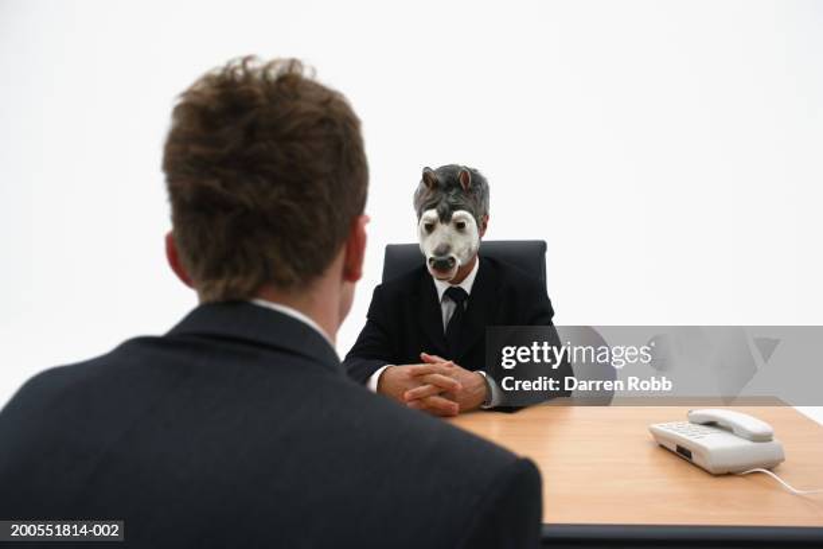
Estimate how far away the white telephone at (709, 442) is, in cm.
120.0
